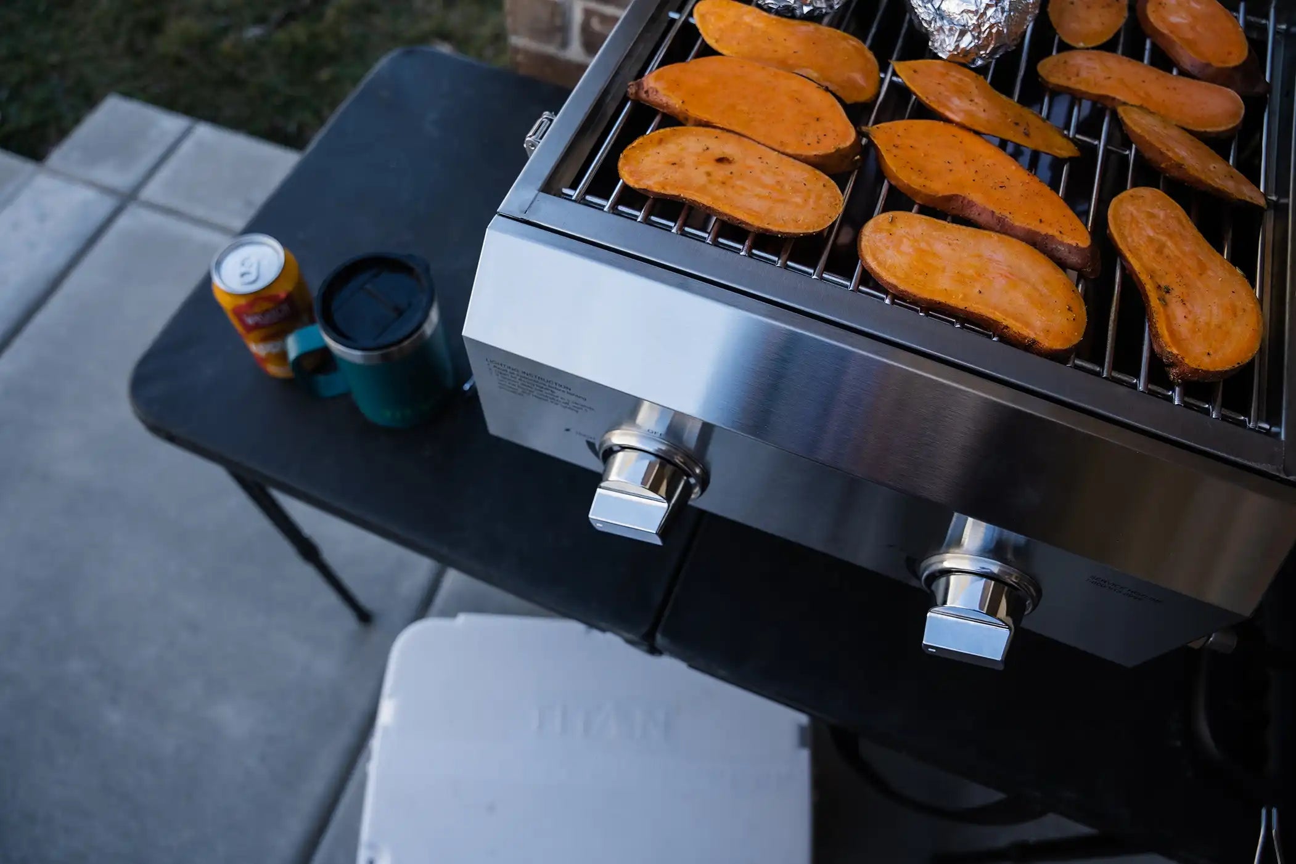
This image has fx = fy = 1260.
### Depth to the spot at 1025,326, please. Report lengths in millimetres. Just the number.
691

### Is the seasoned sweet potato seen at 980,188 further away from the camera than the soda can seen at 262,297? Reply YES or NO.
NO

### Tell me the distance between the teal insulated tumbler seen at 377,341 and the grilled sweet potato half seen at 756,106. Report lengths in millimetres. Just the number.
289

### what's the real distance the soda can seen at 262,297 to the seasoned sweet potato seen at 980,188
Report lengths in millimetres. Just the number.
476

### Compared with the spot at 976,405, is the spot at 904,671 closer to the camera? Reply YES or NO.
NO

